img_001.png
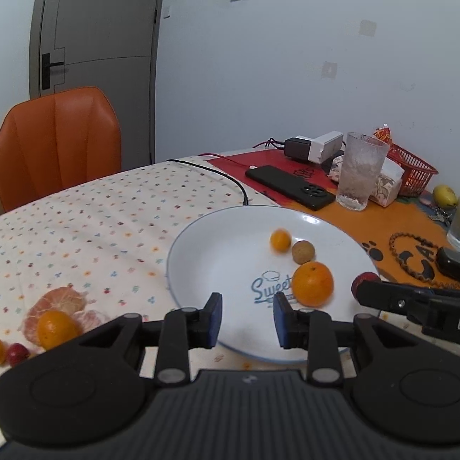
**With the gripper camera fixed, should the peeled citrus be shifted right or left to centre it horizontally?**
Right

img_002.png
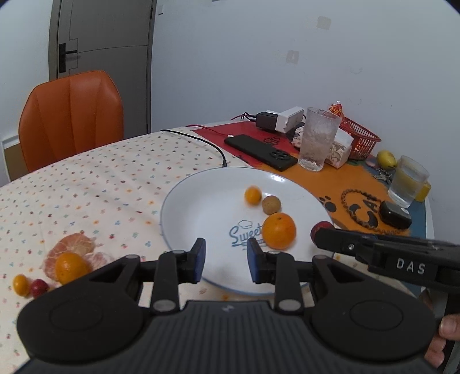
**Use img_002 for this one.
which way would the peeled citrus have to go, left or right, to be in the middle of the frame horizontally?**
Right

